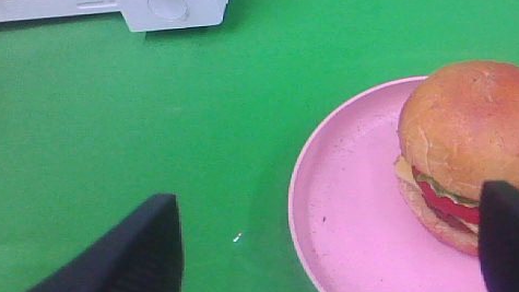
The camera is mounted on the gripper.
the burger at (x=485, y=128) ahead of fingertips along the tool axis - 7.6 in
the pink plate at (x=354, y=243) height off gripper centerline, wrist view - Down 6.7 in
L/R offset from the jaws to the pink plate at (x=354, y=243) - Right 1.1 in
